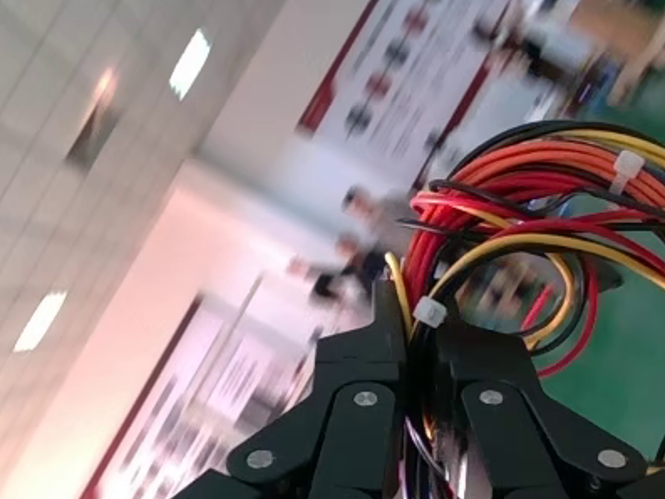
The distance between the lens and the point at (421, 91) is 19.2 feet.
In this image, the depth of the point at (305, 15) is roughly 19.1 feet.
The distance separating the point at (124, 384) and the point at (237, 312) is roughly 3.6 feet.
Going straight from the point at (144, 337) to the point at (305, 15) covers 9.4 feet.
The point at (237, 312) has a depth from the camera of 19.5 feet.
